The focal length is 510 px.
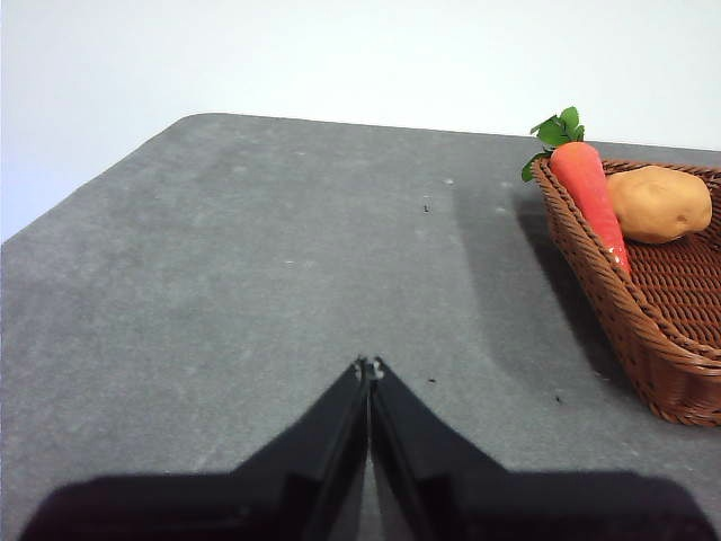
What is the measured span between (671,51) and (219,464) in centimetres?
74.2

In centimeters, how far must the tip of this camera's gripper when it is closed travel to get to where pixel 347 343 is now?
19.3

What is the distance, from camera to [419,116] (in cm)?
72.5

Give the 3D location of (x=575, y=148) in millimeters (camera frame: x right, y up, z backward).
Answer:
(175, 105, -437)

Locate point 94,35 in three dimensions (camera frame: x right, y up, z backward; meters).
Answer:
(-0.369, 0.317, -0.690)

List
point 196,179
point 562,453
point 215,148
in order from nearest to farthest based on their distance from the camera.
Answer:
1. point 562,453
2. point 196,179
3. point 215,148

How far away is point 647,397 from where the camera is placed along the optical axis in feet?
0.935

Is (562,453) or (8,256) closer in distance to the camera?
(562,453)

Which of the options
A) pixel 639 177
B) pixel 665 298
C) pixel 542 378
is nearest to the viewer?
pixel 542 378

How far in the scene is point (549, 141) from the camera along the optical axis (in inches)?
18.77

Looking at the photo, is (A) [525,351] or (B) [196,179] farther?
(B) [196,179]

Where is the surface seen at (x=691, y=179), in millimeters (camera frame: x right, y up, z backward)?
(261, 74, -417)

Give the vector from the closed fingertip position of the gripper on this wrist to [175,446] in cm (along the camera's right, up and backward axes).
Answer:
(-9.4, -5.9, -11.8)

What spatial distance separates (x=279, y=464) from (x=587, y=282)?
0.312 meters

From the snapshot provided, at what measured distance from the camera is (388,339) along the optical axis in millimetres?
329

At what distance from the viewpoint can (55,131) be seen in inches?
29.68

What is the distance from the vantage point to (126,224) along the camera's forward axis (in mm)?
437

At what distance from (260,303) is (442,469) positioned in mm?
288

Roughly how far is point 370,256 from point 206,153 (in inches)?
11.63

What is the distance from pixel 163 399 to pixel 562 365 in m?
0.234

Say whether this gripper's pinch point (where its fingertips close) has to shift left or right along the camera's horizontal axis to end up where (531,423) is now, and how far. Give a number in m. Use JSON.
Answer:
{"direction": "right", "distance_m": 0.088}

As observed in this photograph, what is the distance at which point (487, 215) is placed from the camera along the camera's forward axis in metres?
0.495

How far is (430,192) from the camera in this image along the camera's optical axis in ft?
1.761

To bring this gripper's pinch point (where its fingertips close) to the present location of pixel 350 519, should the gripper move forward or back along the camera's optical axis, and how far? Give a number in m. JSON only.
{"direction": "back", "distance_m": 0.026}

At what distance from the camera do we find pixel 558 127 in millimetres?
469

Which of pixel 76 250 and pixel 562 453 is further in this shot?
pixel 76 250

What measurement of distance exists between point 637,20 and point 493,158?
0.844 feet
